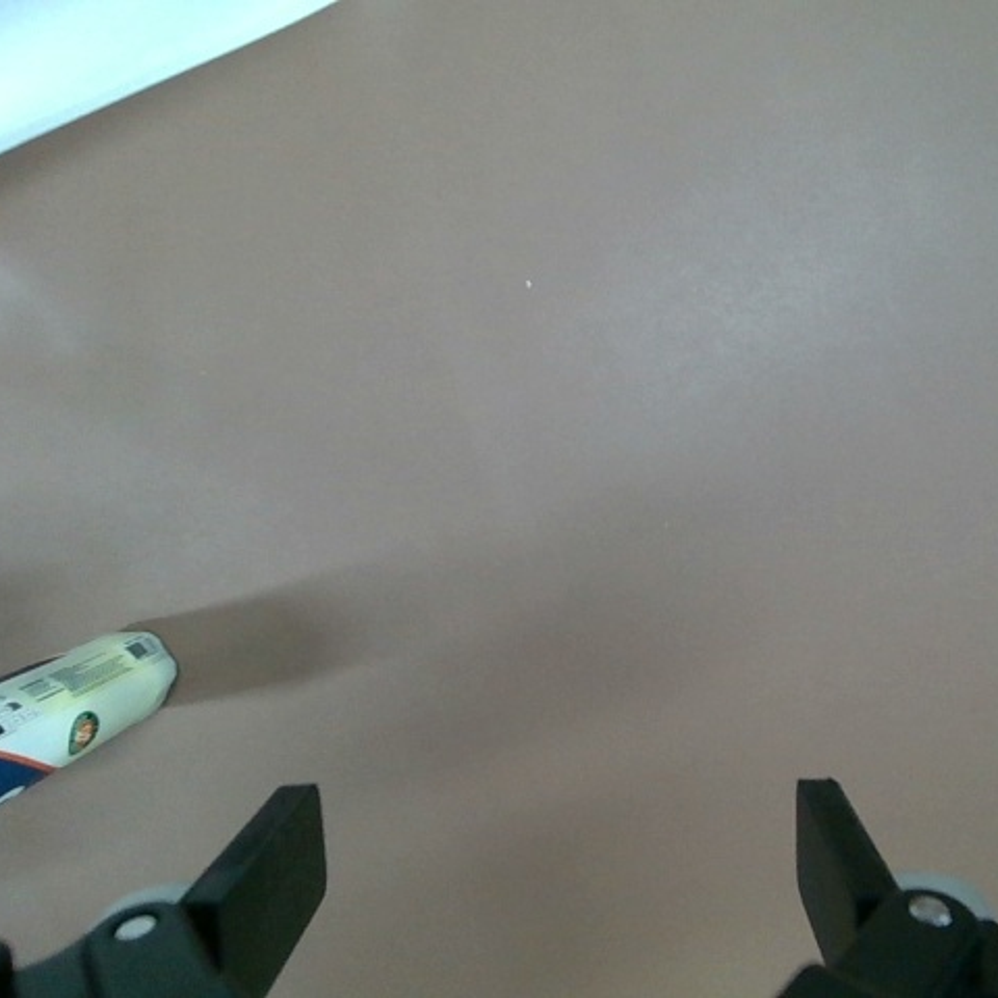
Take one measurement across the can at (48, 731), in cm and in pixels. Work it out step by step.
Real size ≈ 6.8 cm
Edge pixels: (13, 675), (68, 763)
Size in the image = sqrt((68 - 13)^2 + (763 - 675)^2) = 104 px
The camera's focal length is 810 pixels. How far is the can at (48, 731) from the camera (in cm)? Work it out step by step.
Depth = focal length * real size / size in the image = 810 * 6.8 / 104 = 53.0 cm
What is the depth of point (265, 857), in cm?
12.4
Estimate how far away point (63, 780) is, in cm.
67.1
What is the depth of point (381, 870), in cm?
66.9
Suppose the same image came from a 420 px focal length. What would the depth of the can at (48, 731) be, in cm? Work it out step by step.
Depth = focal length * real size / size in the image = 420 * 6.8 / 104 = 27.5 cm
